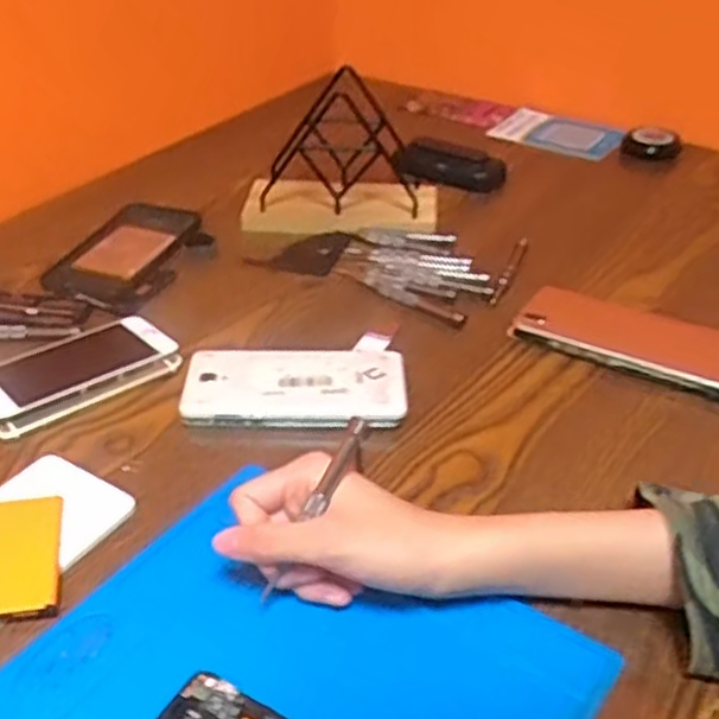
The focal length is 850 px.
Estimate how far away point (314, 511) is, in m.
0.403
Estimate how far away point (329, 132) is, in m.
0.696
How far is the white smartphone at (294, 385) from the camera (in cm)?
55.7
